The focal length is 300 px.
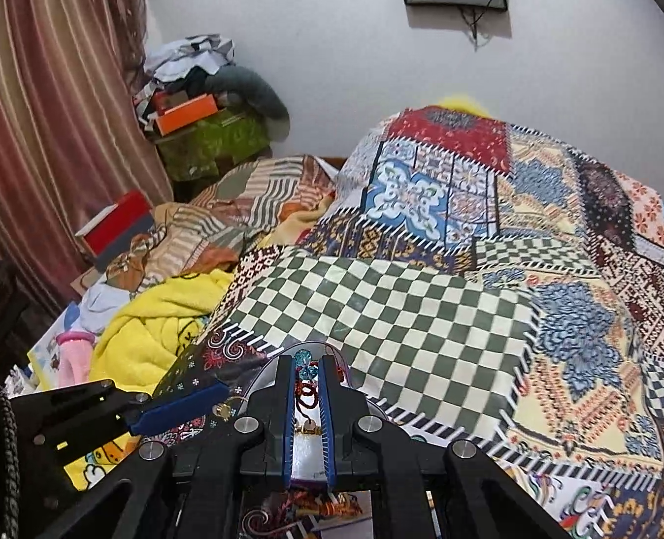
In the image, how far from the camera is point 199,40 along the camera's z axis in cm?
102.8

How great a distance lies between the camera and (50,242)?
3.315 ft

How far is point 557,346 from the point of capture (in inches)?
6.77

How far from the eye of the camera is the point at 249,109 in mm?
1362

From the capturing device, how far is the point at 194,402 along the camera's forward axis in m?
0.13

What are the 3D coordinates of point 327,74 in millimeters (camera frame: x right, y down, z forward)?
(2, -909, 1210)

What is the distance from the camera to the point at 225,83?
3.756ft

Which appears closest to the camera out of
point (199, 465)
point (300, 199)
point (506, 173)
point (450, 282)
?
point (199, 465)

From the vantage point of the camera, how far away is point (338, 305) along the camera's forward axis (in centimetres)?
25.0

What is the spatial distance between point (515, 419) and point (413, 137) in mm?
478

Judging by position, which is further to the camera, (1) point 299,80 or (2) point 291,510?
(1) point 299,80

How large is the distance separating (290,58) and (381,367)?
149.6 cm

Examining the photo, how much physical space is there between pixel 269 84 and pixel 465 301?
1.45 metres

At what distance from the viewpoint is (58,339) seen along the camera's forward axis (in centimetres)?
41.2

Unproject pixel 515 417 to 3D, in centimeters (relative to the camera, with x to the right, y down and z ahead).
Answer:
(11.8, 8.8, 14.8)

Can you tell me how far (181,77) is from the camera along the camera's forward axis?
3.492 feet

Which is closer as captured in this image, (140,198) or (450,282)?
(450,282)

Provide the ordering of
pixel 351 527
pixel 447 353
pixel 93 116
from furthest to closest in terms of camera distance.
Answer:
pixel 93 116, pixel 447 353, pixel 351 527

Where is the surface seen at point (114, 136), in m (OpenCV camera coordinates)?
(-1.113, -0.734, 1.189)

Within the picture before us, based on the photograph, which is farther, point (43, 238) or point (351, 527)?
point (43, 238)

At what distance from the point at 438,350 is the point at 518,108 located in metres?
1.25

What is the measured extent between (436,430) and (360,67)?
54.55 inches

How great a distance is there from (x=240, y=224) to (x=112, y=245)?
0.49m
